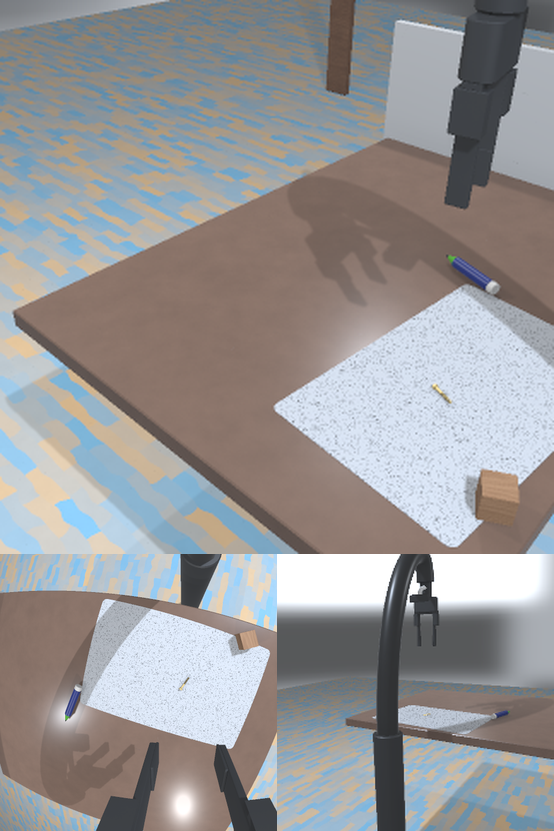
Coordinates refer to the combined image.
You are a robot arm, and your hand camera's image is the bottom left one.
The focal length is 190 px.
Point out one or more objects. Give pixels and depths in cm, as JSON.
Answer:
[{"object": "block", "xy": [247, 640], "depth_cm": 32.8}, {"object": "bolt", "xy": [183, 684], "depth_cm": 40.6}, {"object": "marker", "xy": [72, 701], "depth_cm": 46.2}]

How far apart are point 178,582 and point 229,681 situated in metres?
0.761

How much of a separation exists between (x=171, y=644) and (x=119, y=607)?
14.3cm

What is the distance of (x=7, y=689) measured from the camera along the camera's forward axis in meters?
0.535

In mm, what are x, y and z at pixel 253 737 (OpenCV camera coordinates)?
(277, 112, 404)

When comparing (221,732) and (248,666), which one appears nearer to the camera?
(248,666)

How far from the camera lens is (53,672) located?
1.567 ft

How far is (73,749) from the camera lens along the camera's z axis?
52.2cm

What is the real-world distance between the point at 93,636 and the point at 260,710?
427 mm

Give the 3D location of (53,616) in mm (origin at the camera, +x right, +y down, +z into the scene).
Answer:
(-227, -192, 444)

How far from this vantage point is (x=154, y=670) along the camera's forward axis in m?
0.419

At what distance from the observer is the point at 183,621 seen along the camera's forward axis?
38.1cm

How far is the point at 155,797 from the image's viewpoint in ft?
1.657

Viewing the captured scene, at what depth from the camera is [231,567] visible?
0.811m

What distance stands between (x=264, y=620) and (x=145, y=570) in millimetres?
716

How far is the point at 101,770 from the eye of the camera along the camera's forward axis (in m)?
0.518

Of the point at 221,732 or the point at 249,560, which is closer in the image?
the point at 221,732
